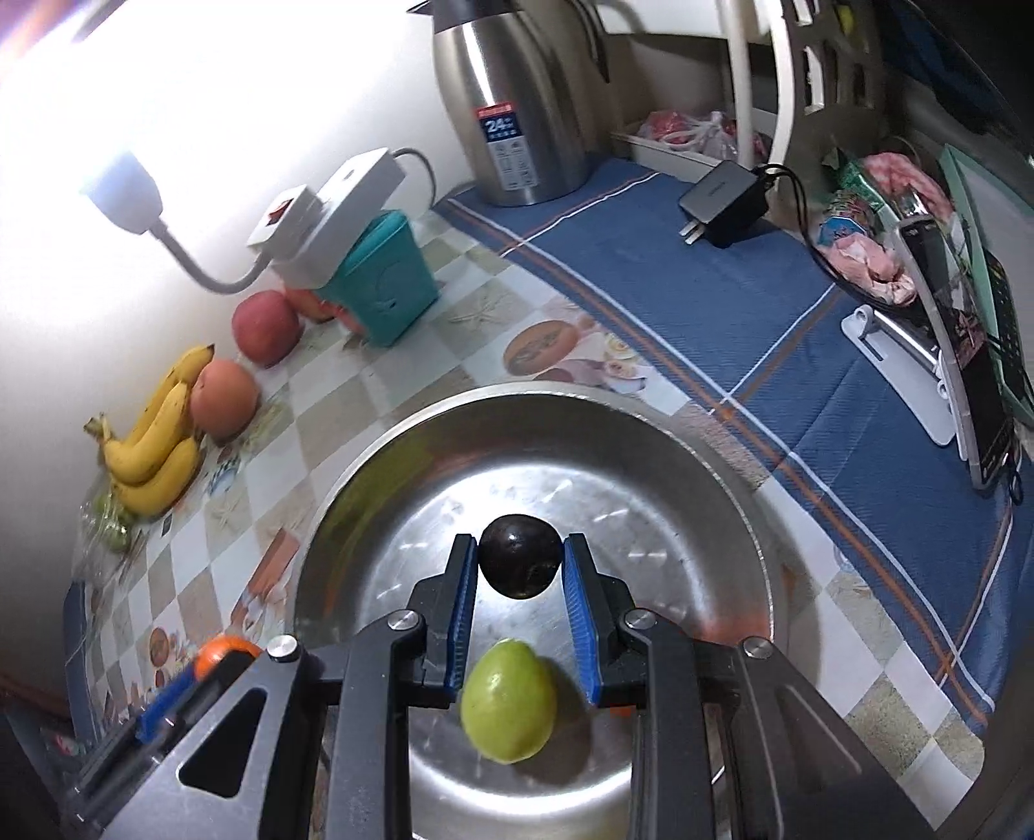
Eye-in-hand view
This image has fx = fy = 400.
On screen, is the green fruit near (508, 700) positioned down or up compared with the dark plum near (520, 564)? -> down
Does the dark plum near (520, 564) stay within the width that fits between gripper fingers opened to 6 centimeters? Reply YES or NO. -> YES
